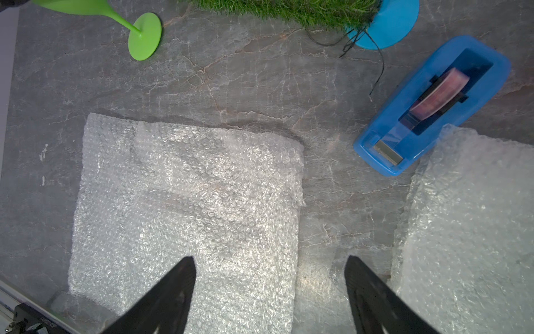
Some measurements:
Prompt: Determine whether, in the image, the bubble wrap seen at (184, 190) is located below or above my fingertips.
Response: above

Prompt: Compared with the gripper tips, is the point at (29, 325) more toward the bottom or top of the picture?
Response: bottom

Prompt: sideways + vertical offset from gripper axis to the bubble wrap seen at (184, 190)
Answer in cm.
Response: 12.8 cm left, 7.3 cm down

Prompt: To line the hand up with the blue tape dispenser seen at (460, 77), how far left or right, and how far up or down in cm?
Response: 14.6 cm right, 7.8 cm up

